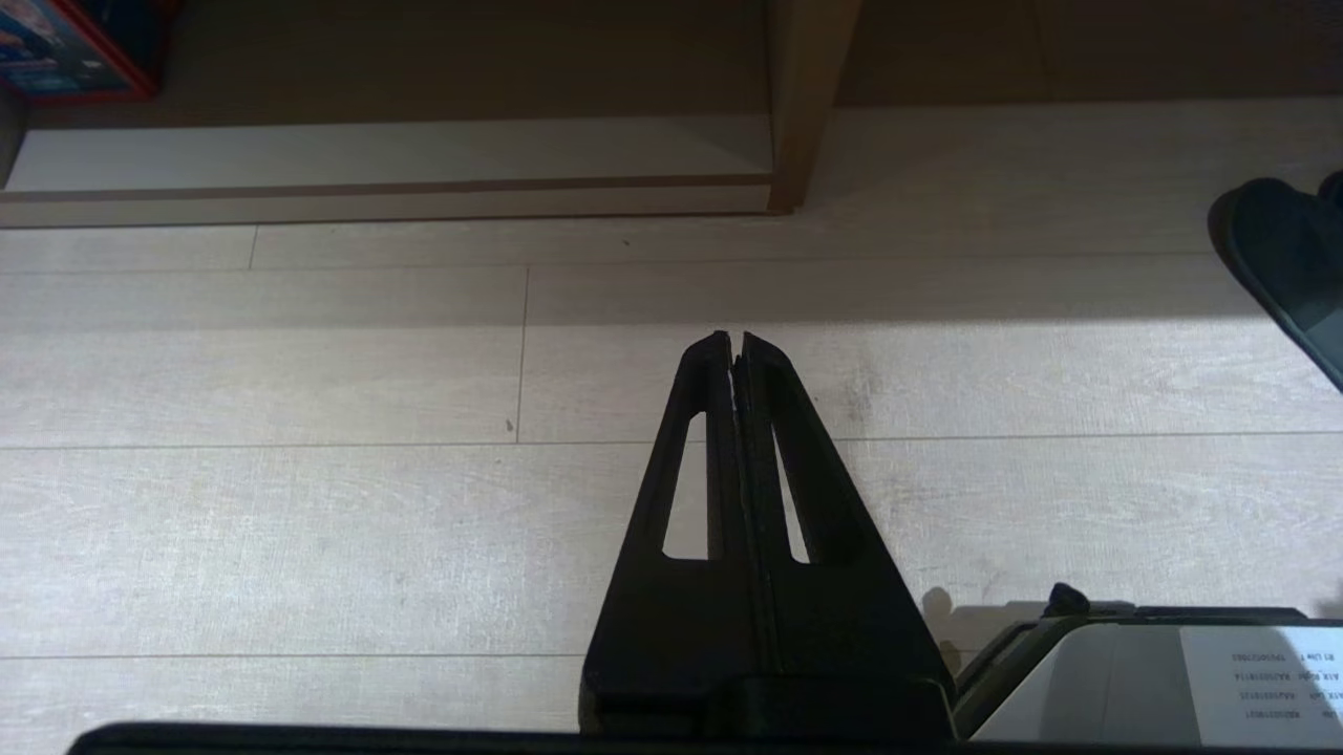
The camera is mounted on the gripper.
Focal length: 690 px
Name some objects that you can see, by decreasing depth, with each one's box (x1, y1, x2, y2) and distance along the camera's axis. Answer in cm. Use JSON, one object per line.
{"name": "wooden shelf", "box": [0, 0, 772, 226], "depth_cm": 70.6}
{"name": "dark slipper", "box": [1209, 178, 1343, 391], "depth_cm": 68.6}

